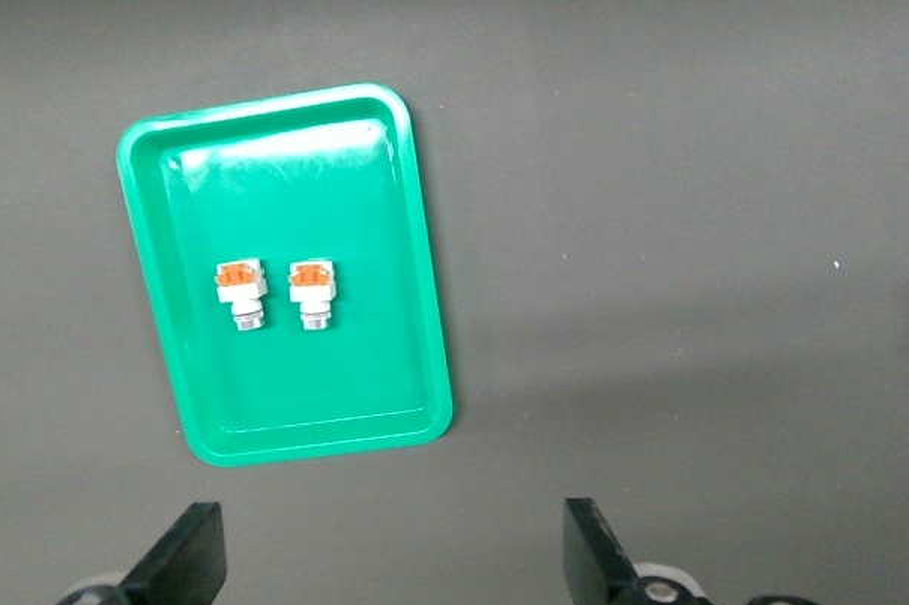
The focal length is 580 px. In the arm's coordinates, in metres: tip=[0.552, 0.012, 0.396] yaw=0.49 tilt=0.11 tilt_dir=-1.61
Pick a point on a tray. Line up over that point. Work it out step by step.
Tray: pixel (305, 176)
Spot straight below the gripper: (444, 308)
Error right in the picture ~ -0.126 m
Error up in the picture ~ 0.125 m
Picture right, in the arm's axes = (cos(yaw), sin(yaw)) = (cos(0.49), sin(0.49)) = (0.882, 0.471)
Picture up, in the arm's axes = (-sin(yaw), cos(yaw)) = (-0.471, 0.882)
Move = error right * picture right + error up * picture up = -0.126 * (0.882, 0.471) + 0.125 * (-0.471, 0.882) = (-0.170, 0.051) m
New position = tip + move = (0.552, 0.012) + (-0.170, 0.051) = (0.382, 0.063) m
Distance to move = sqrt((-0.170)**2 + 0.051**2) = 0.177 m
Lined up before the move (within 0.02 m)? 0.177 >= 0.02, so no
